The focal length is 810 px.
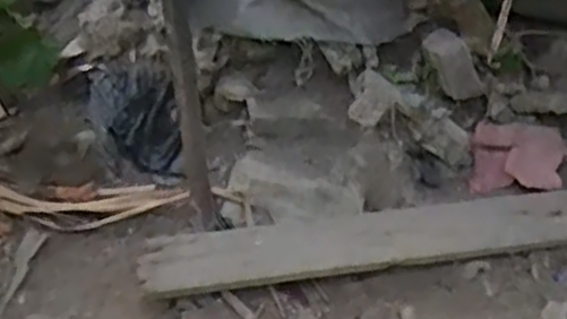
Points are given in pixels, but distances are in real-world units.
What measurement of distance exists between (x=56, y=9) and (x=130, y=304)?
649 mm

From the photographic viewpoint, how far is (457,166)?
114.8 centimetres

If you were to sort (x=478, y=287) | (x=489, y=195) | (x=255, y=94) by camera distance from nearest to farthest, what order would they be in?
(x=478, y=287) < (x=489, y=195) < (x=255, y=94)

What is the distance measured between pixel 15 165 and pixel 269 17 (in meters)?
0.445

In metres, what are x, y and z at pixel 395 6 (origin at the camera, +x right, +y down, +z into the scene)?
(0.175, -0.240, 1.263)

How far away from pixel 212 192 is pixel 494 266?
0.383 metres

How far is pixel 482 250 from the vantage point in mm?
1043

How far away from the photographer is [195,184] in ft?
3.579

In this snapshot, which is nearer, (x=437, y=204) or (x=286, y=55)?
(x=437, y=204)

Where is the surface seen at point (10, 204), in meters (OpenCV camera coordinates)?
(-0.391, 0.064, 1.163)

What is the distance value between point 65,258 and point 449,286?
0.515m

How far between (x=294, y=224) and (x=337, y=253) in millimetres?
72

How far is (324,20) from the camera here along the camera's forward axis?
124.4 cm

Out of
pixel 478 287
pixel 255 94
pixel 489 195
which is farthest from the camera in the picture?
pixel 255 94

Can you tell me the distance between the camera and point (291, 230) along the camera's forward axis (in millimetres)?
1064

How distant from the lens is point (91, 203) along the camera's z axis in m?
1.181

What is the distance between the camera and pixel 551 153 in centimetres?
115.5

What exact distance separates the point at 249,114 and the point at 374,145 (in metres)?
0.195

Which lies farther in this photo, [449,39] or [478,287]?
[449,39]

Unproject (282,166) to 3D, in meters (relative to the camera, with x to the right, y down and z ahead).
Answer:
(-0.001, 0.010, 1.138)

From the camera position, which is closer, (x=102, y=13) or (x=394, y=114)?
(x=394, y=114)

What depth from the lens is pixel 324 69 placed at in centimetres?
125.8

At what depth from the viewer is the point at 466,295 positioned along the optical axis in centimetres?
100.4
